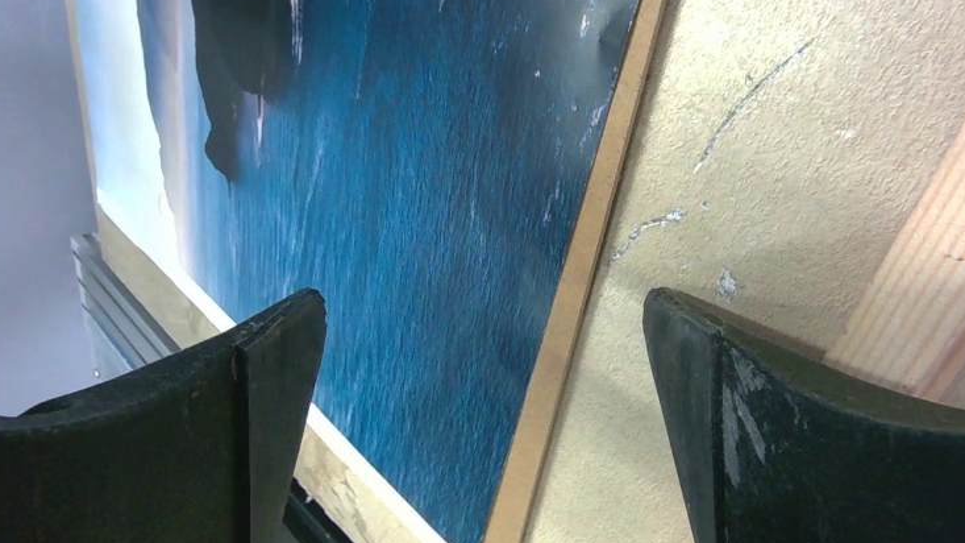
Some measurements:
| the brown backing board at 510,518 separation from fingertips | 107 millimeters |
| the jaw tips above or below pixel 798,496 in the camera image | above |
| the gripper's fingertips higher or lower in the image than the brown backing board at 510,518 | higher |
